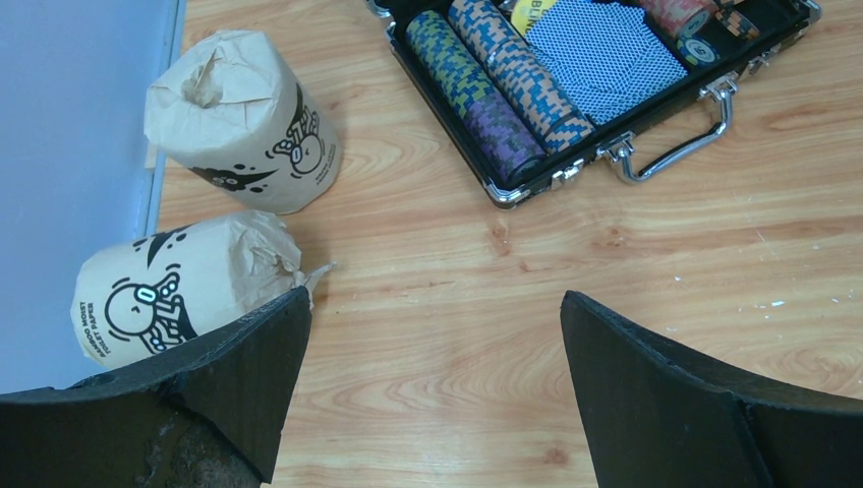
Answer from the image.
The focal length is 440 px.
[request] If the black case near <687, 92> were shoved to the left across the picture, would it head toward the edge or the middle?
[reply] the middle
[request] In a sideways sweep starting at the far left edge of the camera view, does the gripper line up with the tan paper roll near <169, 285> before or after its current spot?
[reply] before
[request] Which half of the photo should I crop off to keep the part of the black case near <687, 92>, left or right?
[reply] left
